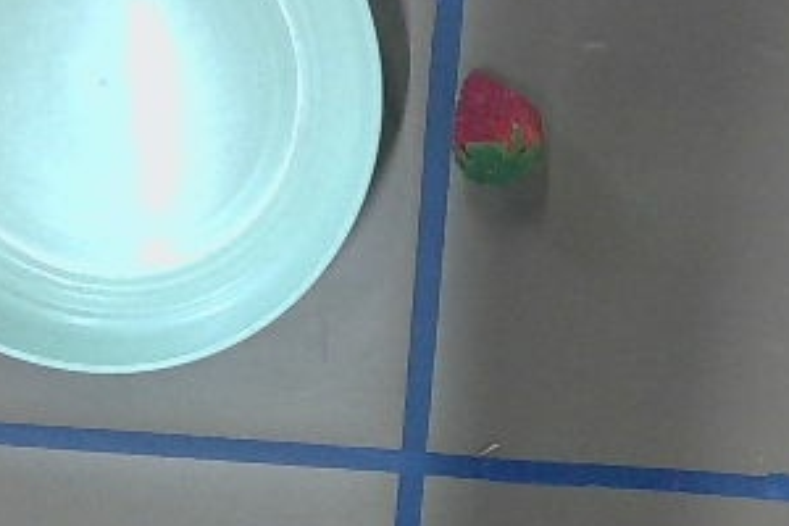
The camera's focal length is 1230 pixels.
Q: If the strawberry located at <501, 124> were set centered on the plate located at <85, 69>, would some of the plate located at <85, 69> still show around it when seen from above?
A: Yes.
Q: If someone subtracted the length of the plate located at <85, 69> from the length of the strawberry located at <501, 124> and got a negative number, did they make an error?
A: No.
Q: If an object at the centre and the plate located at <85, 69> were listed from right to left, would the plate located at <85, 69> be listed after or before the centre object?
A: After.
